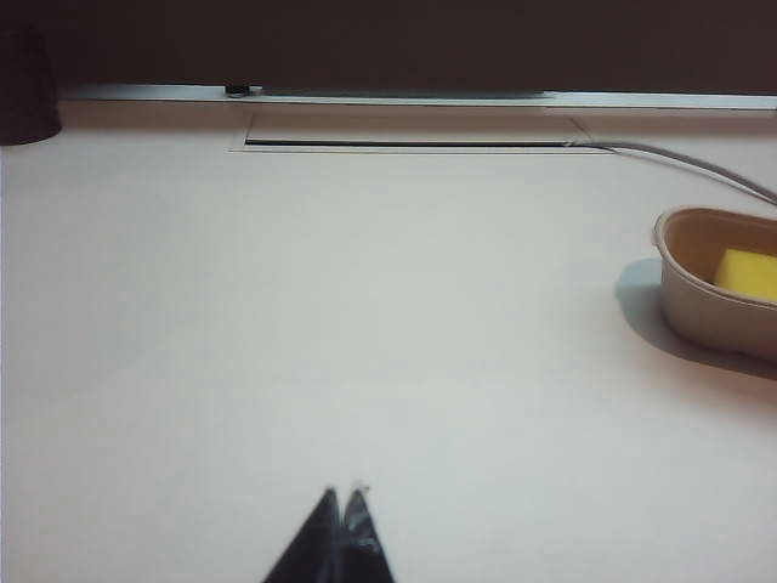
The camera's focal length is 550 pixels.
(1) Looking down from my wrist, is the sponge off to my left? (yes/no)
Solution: No.
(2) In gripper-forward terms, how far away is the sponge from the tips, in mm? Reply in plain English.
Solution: The sponge is 232 millimetres ahead.
